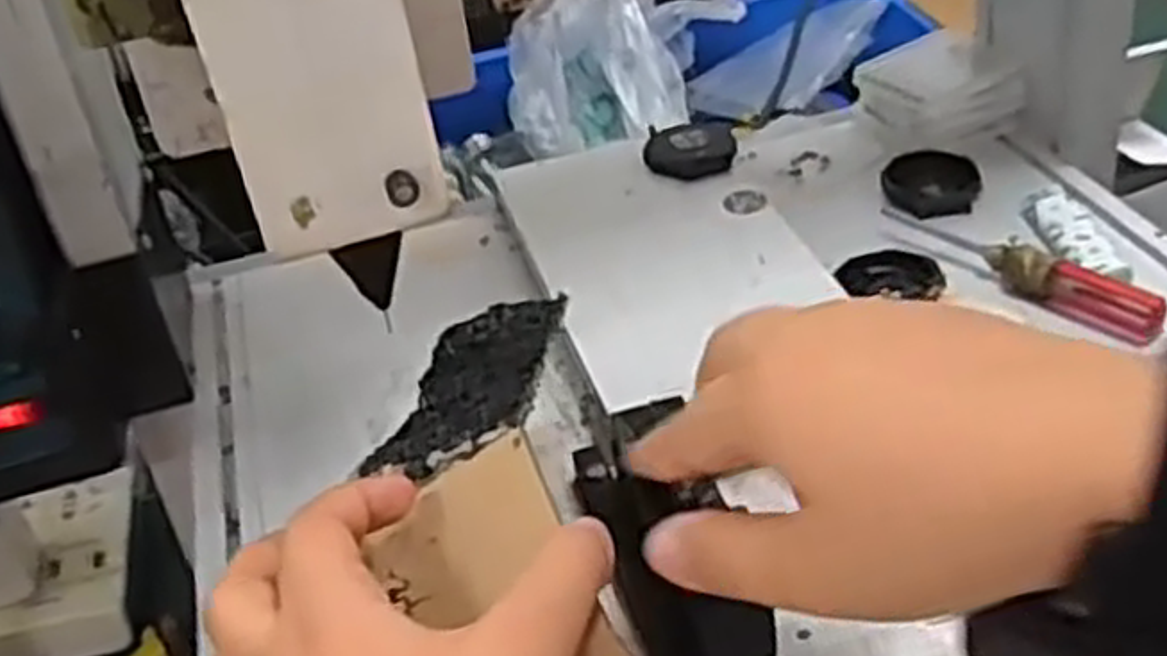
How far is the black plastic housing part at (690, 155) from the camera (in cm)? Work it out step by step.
Opposite edges: (642, 157), (737, 146)
Real size ≈ 5.0 cm
Apparent size = √((737 - 642)² + (157 - 146)²) = 96 px
Focal length ≈ 1270 px
Distance = focal length × real size / apparent size = 1270 × 5.0 / 96 = 66.1 cm
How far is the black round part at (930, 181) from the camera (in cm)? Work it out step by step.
Opposite edges: (880, 185), (982, 185)
Real size ≈ 5.2 cm
Apparent size = 982 - 880 = 102 px
Distance = focal length × real size / apparent size = 1270 × 5.2 / 102 = 64.7 cm
